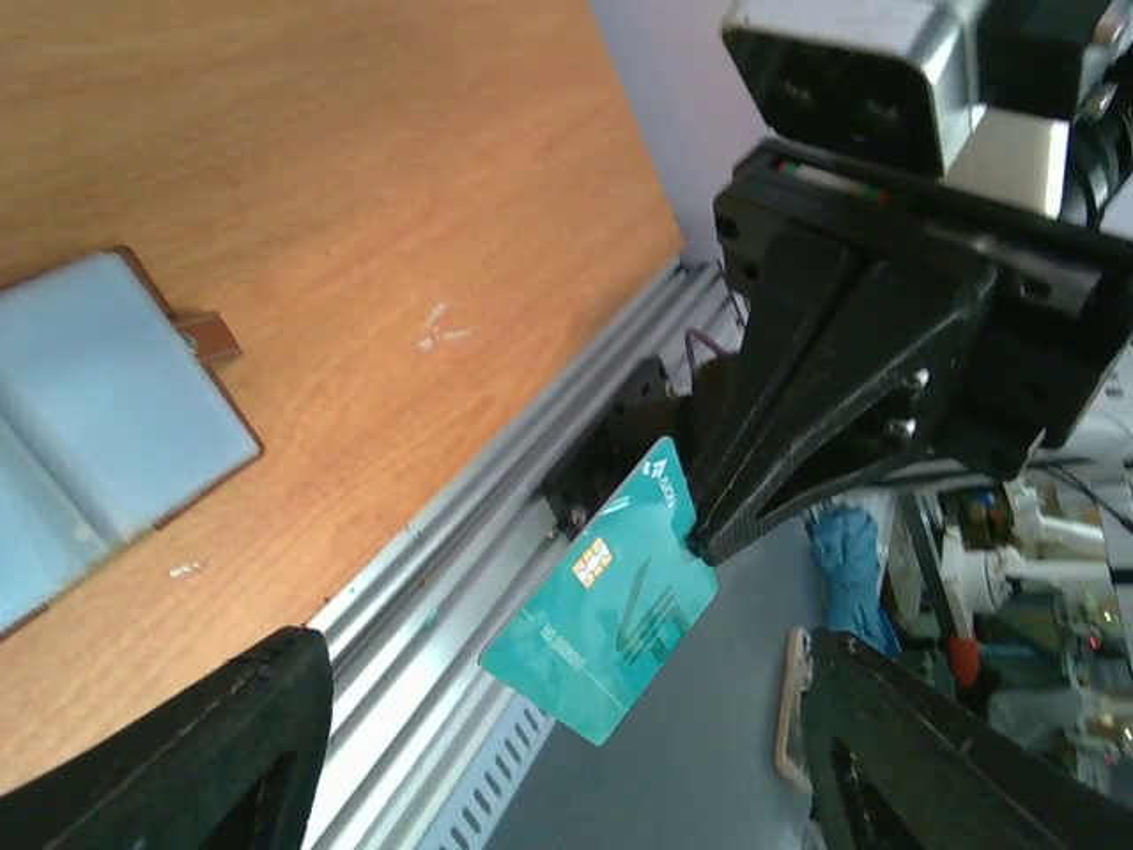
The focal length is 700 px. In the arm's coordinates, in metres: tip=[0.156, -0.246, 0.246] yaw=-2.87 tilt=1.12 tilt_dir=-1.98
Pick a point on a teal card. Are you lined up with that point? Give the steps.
Teal card: at (615, 606)
Where the gripper would land if it went straight down: (17, 647)
Offset right in the image ~ 0.045 m
Offset up in the image ~ 0.010 m
Image right, in the arm's axes = (cos(yaw), sin(yaw)) = (cos(-2.87), sin(-2.87)) = (-0.963, -0.268)
Image up, in the arm's axes = (-sin(yaw), cos(yaw)) = (0.268, -0.963)
Move = offset right * image right + offset up * image up = 0.045 * (-0.963, -0.268) + 0.010 * (0.268, -0.963) = (-0.041, -0.022) m
Goal = tip + move = (0.156, -0.246) + (-0.041, -0.022) = (0.115, -0.268) m
Length of the move = sqrt((-0.041)**2 + (-0.022)**2) = 0.047 m
Lined up (within 0.02 m)? 0.047 >= 0.02, so no
